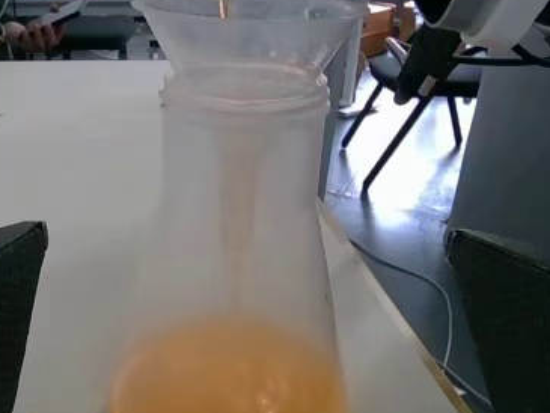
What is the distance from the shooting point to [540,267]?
0.081m

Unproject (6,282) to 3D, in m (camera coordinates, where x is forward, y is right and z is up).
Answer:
(0.078, -0.037, -0.011)

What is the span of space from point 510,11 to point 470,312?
10.6cm

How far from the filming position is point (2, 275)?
0.077 m

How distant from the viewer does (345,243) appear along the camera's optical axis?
0.330 m

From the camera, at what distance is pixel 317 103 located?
0.488 feet

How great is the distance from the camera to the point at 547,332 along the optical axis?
7.8cm

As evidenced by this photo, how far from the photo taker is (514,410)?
0.280 ft

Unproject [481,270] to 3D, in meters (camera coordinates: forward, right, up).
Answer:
(0.096, 0.032, -0.010)

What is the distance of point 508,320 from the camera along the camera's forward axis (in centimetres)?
8.7

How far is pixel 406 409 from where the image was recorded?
0.225 m

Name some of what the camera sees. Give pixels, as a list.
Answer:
- funnel [244,26]
- bottle [244,223]
- orange liquid [228,409]
